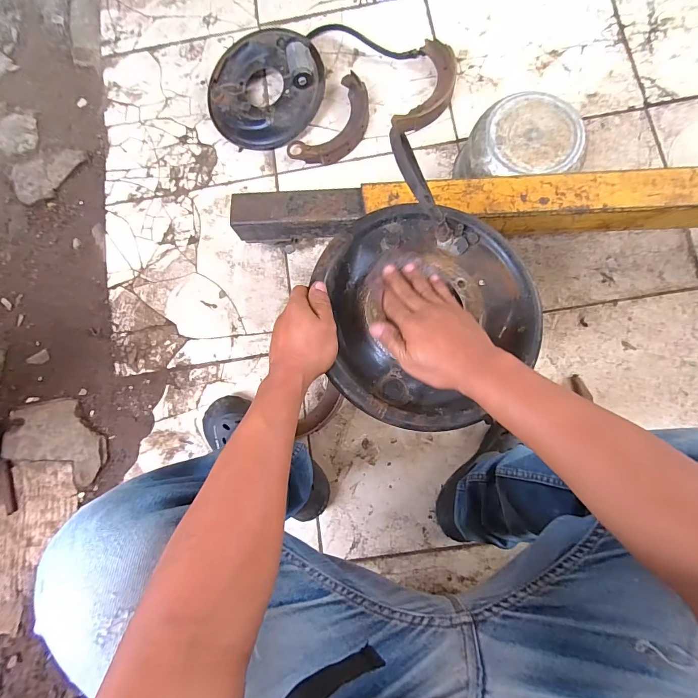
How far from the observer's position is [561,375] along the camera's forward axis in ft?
2.316

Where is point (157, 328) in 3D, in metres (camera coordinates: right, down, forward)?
(-0.409, -0.045, 0.788)

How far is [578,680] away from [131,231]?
1.005m

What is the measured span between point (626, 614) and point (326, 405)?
511 mm

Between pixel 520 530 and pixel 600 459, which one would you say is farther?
pixel 520 530

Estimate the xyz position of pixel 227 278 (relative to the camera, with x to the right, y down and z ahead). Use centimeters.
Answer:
(-26.1, -15.1, 78.8)

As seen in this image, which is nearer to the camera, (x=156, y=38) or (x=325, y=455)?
(x=325, y=455)

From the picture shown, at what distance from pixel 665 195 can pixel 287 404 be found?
0.661m

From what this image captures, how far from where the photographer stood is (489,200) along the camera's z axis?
0.592 m

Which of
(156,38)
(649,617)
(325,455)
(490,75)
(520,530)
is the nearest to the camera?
(649,617)

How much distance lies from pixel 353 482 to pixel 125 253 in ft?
2.293

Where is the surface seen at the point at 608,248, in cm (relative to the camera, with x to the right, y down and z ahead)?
(51.7, -19.9, 73.2)

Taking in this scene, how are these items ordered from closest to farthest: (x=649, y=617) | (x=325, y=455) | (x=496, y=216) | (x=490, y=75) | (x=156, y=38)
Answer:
(x=649, y=617) < (x=496, y=216) < (x=325, y=455) < (x=490, y=75) < (x=156, y=38)

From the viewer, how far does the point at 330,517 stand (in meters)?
0.689

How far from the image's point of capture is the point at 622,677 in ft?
0.946

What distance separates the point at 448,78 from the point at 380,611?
0.948 metres

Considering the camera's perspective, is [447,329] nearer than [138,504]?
No

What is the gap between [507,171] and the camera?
640 millimetres

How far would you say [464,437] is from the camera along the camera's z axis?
69.8 cm

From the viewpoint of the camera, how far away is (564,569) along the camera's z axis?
32.9cm

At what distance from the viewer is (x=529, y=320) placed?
1.422 feet

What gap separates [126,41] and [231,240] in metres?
0.587

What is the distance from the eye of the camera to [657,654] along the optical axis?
28.3cm
